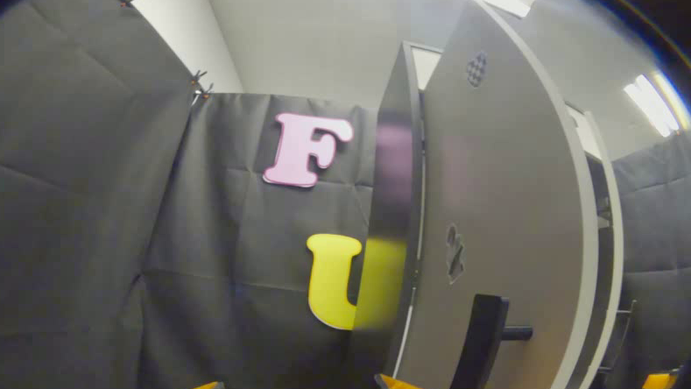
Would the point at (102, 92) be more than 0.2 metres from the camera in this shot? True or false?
True.
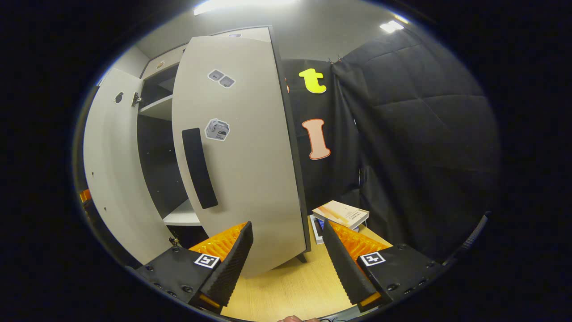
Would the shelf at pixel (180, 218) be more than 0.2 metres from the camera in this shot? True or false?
True.
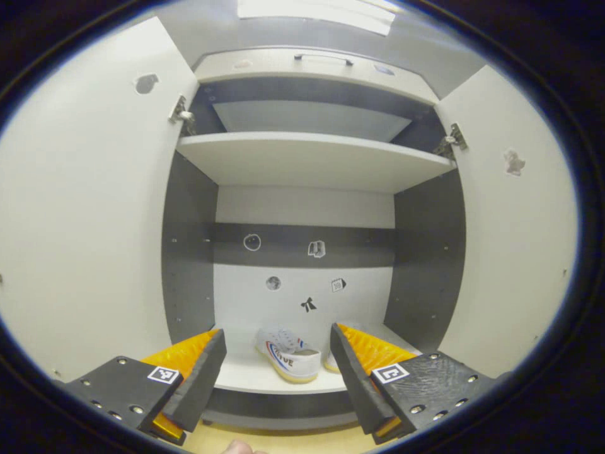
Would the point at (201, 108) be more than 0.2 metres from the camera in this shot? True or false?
True.
